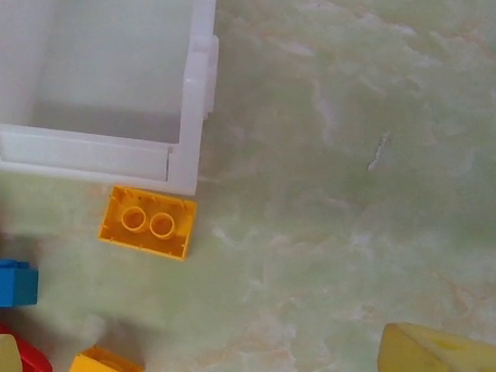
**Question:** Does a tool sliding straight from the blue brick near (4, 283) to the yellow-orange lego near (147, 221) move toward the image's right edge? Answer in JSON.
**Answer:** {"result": "yes"}

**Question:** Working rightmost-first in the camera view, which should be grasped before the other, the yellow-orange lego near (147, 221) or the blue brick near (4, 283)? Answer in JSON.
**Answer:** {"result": "the yellow-orange lego"}

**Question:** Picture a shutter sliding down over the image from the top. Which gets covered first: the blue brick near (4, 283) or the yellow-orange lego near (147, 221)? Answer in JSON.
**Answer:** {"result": "the yellow-orange lego"}

